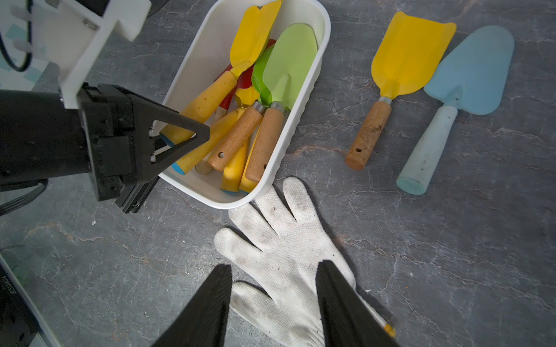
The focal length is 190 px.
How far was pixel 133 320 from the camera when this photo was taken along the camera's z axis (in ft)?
0.884

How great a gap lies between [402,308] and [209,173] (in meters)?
0.268

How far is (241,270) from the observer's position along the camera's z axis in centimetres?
24.8

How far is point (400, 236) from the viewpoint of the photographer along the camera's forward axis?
0.215 meters

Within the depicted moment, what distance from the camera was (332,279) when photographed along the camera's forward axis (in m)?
0.084

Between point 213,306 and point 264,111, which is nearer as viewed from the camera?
point 213,306

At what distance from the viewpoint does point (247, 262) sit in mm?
243

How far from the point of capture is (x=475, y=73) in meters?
0.216

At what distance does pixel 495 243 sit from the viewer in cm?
19.5

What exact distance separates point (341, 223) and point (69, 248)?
42.9 cm

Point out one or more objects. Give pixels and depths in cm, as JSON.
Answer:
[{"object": "blue trowel", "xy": [469, 75], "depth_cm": 21.7}, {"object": "white glove", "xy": [271, 229], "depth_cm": 24.4}]

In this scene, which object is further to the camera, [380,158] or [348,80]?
[348,80]

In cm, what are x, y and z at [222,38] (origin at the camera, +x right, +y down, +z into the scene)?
(-7.3, -17.2, 27.6)

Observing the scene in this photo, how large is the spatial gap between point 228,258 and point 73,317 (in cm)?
26.8

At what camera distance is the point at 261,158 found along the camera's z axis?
0.679ft

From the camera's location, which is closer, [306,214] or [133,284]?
[306,214]

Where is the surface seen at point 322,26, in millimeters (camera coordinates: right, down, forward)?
(56, -149, 220)

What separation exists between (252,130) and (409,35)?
220 mm
